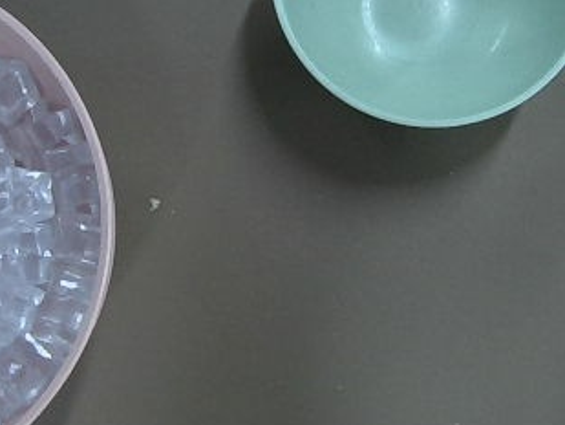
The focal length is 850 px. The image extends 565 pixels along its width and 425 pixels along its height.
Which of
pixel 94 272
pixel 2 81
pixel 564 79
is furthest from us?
pixel 564 79

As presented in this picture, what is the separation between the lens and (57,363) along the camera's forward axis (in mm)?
322

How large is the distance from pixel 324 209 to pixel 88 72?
5.14 inches

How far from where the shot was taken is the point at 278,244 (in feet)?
1.30

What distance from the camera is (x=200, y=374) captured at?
1.290 feet

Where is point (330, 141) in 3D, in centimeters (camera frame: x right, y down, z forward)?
(2.2, -3.3, 39.7)

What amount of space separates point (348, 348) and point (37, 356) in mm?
140

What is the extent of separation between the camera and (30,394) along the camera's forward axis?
322mm

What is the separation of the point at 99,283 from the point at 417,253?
0.512 feet

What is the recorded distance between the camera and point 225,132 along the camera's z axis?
40.0 centimetres

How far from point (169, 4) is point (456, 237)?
176mm

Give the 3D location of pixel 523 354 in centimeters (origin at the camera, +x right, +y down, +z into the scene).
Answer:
(11.1, 6.5, 38.6)

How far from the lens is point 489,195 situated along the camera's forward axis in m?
0.39

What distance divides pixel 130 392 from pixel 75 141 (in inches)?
5.09

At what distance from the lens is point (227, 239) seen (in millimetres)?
397

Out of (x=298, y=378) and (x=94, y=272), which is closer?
(x=94, y=272)

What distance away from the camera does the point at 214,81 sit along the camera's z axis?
40.2 cm

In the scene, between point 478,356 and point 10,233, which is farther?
point 478,356

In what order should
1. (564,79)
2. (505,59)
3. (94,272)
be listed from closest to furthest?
(94,272) → (505,59) → (564,79)

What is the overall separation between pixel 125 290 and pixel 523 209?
190mm

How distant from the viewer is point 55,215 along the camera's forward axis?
33.6 cm

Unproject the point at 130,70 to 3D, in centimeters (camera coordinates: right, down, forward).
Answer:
(-7.2, -6.8, 40.5)

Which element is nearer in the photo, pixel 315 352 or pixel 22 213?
pixel 22 213
